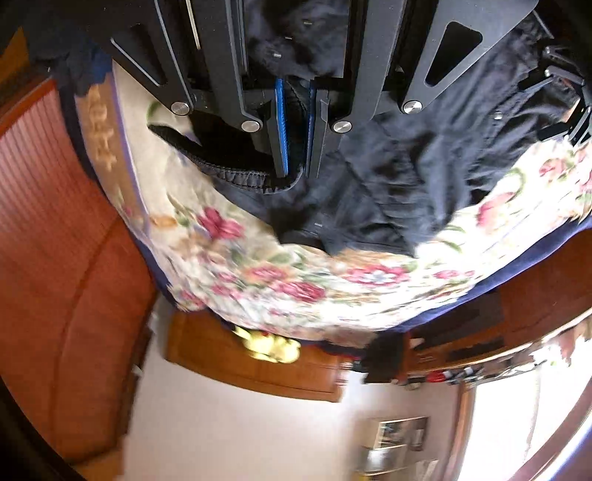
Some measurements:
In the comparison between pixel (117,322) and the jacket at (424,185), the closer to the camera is the jacket at (424,185).
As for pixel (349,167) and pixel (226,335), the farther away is pixel (226,335).
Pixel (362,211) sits 451 millimetres from the camera.
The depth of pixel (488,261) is 521 millimetres.
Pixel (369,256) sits 611 millimetres from the camera.
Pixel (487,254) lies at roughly 497 millimetres from the camera.
